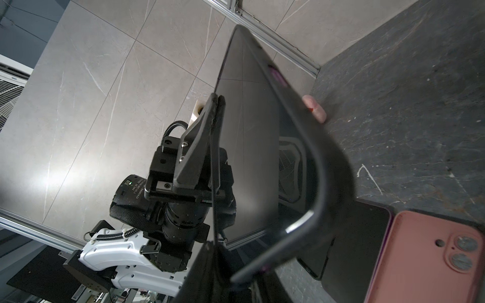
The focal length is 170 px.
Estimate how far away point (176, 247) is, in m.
0.23
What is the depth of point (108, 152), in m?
0.63
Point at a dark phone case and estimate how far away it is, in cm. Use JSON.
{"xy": [342, 262], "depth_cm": 27.0}
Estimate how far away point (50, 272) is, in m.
0.61
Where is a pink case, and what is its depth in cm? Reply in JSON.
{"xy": [418, 276], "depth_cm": 19.0}
